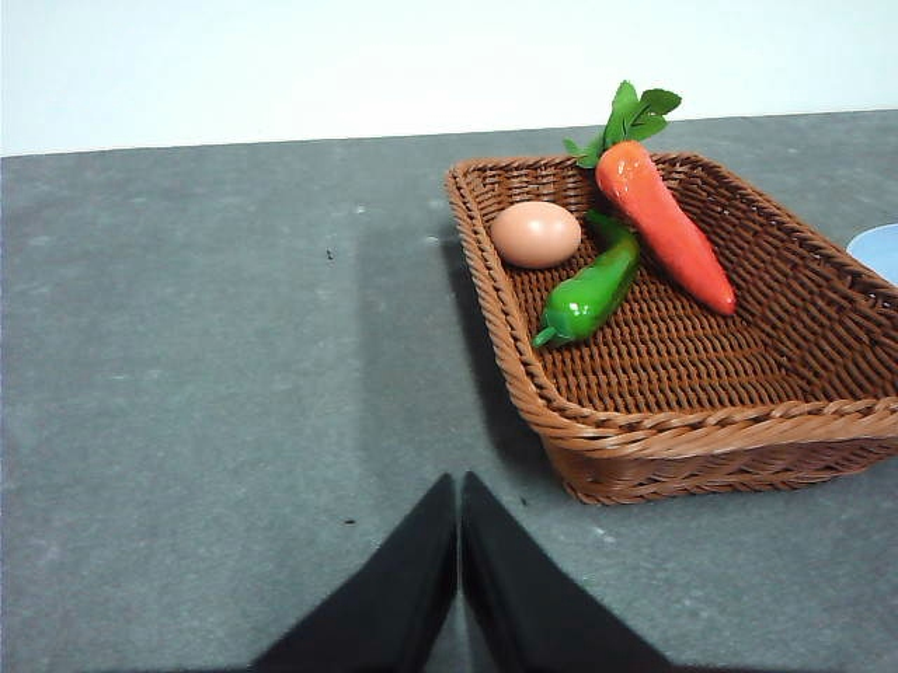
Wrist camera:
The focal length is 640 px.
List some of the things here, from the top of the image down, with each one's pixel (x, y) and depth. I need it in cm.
orange carrot: [626, 173]; 42.0 cm
brown egg: [532, 234]; 41.1 cm
green pepper: [584, 302]; 33.8 cm
brown wicker basket: [672, 396]; 32.0 cm

